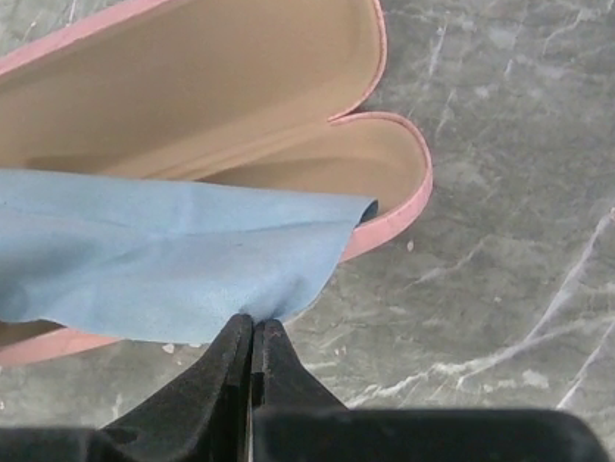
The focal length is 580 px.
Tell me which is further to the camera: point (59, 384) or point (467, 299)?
point (59, 384)

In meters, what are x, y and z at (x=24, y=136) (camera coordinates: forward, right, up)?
(0.189, -0.094, 0.032)

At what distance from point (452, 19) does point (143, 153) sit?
0.117m

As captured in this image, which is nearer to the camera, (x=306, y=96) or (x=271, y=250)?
(x=271, y=250)

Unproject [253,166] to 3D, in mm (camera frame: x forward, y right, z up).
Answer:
(201, -19, 22)

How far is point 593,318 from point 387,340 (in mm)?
69

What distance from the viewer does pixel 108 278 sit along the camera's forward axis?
0.168 m

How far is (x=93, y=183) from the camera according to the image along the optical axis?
0.185 meters

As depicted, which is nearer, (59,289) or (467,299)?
(59,289)

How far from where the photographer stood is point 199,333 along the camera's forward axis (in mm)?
152

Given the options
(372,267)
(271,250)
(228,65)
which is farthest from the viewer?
(372,267)

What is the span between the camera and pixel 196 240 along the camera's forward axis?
0.561 ft

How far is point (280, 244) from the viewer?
15.8cm

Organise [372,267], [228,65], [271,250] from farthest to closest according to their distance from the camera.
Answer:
[372,267] > [228,65] > [271,250]

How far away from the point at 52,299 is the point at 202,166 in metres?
0.068

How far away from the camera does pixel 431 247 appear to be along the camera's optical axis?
20.5cm

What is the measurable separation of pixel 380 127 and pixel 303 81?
0.030 metres

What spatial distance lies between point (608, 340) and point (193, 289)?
0.460 feet

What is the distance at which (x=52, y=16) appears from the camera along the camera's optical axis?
224 millimetres

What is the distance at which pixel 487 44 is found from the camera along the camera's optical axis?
20.2 centimetres

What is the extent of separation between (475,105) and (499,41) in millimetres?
22

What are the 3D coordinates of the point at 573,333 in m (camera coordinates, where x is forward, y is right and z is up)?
(0.198, 0.090, -0.035)

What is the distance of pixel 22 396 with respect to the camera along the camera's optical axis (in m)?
0.225
